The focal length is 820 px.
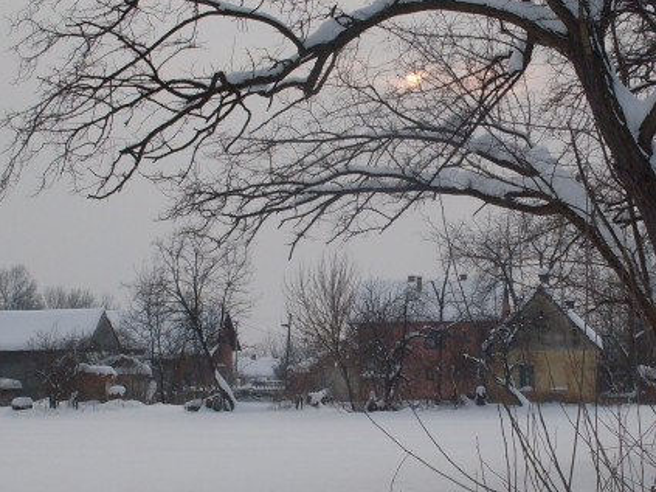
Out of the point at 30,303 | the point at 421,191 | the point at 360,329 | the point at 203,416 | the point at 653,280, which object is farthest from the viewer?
the point at 30,303

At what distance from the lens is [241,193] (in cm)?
862

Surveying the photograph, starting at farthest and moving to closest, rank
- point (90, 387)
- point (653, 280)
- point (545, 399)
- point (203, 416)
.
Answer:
1. point (90, 387)
2. point (203, 416)
3. point (653, 280)
4. point (545, 399)

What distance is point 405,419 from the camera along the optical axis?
27280 mm

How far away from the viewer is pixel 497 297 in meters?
27.0

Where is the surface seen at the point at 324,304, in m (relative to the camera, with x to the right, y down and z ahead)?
(-0.09, 2.39, 33.41)

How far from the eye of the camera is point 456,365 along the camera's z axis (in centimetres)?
3578

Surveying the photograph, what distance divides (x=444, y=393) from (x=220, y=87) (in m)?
31.8

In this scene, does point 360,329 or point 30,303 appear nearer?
point 360,329

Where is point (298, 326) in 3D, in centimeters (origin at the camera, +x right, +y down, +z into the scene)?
(-119, 337, 3451)

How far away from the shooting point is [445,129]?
27.3 ft

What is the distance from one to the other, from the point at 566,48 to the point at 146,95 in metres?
3.74

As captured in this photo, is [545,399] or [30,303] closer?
[545,399]

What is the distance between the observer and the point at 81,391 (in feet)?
140

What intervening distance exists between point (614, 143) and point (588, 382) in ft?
12.7

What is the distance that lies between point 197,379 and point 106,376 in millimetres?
7882

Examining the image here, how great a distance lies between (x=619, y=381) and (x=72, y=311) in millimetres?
49443

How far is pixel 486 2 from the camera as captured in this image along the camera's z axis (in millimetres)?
7153

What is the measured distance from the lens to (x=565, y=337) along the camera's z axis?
2796 millimetres

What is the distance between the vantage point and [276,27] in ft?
25.4

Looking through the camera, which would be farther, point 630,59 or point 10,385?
point 10,385

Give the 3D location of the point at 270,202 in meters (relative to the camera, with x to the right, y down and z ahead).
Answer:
(-0.59, -0.45, 8.80)

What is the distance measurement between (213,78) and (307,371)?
111 feet
